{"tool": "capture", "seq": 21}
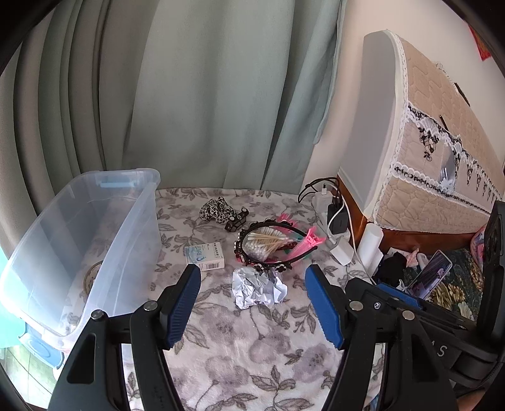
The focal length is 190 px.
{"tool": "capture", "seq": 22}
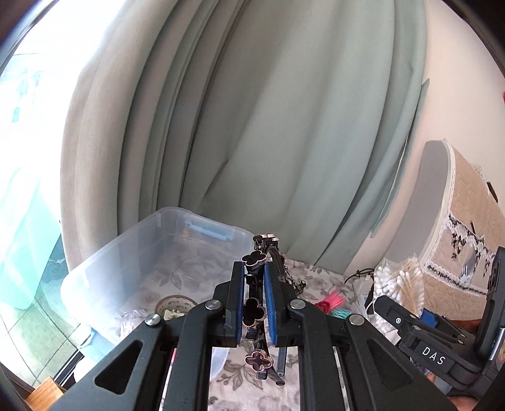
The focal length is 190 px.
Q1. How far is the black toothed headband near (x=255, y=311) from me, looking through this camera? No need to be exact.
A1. Approximately 10 cm.

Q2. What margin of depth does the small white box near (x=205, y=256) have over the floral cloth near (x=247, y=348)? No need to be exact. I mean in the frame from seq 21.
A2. The small white box near (x=205, y=256) is farther by 10 cm.

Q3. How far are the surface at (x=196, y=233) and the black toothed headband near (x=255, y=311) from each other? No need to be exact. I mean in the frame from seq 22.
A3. They're about 32 cm apart.

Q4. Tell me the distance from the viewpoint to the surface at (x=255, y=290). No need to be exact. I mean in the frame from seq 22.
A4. Its depth is about 11 cm.

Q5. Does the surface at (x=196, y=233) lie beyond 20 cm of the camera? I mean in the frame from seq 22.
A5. Yes

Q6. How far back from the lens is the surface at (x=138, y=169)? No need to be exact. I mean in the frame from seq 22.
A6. 28 cm from the camera.

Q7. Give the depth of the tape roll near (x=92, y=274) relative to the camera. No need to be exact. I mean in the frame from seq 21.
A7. That's 24 cm.

